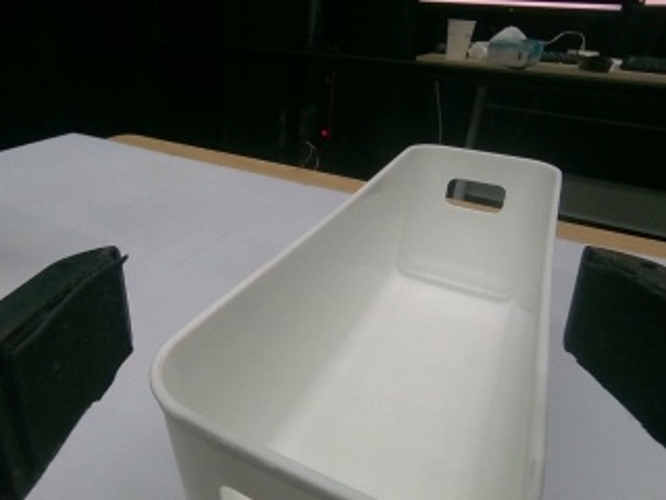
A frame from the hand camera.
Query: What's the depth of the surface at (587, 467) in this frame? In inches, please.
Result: approx. 8.5in
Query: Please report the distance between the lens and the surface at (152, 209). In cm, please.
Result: approx. 43.0cm
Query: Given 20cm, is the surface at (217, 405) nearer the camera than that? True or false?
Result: true
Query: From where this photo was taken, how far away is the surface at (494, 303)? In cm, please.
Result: approx. 32.8cm
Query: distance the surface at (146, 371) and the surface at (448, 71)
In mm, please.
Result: approx. 1030mm
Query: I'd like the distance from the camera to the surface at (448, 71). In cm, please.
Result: approx. 107.2cm
